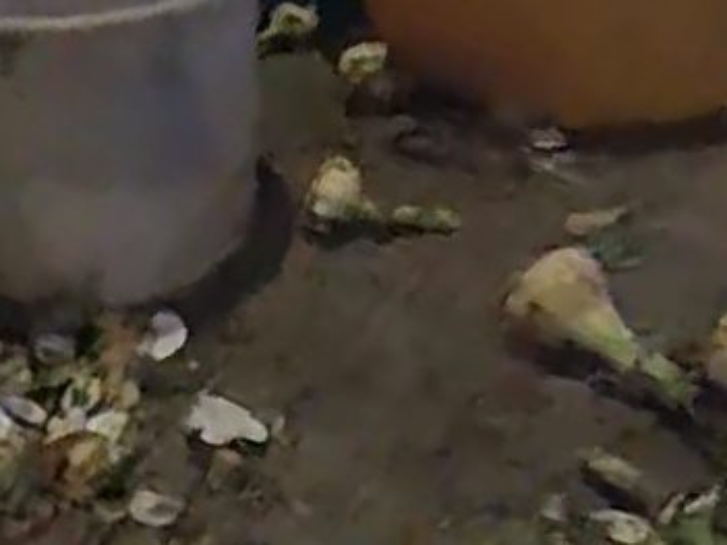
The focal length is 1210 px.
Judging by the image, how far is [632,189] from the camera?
0.892 meters

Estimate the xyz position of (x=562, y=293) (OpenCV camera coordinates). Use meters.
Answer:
(0.116, 0.012, 0.700)

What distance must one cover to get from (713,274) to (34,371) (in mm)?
488

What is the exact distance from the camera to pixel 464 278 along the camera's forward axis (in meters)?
0.799

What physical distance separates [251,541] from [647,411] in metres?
0.236

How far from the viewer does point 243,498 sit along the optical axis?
2.174 ft

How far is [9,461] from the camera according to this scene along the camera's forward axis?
662 mm

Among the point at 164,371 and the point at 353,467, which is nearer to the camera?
the point at 353,467

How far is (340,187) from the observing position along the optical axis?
0.838 meters

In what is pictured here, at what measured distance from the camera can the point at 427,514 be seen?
2.131 feet

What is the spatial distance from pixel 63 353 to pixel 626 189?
41.9cm

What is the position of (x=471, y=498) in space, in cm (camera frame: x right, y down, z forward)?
(5.8, 12.2, 65.3)

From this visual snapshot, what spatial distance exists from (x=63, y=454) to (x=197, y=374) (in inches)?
4.10

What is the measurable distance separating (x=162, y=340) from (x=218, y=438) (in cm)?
10.1

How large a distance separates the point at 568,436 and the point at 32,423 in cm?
30.4

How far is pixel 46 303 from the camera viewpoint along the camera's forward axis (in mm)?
779

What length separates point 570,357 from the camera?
71.7 cm

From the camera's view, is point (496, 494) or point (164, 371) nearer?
point (496, 494)

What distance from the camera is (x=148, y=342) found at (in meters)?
0.761

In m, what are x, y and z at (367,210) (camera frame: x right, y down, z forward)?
(0.003, -0.044, 0.854)
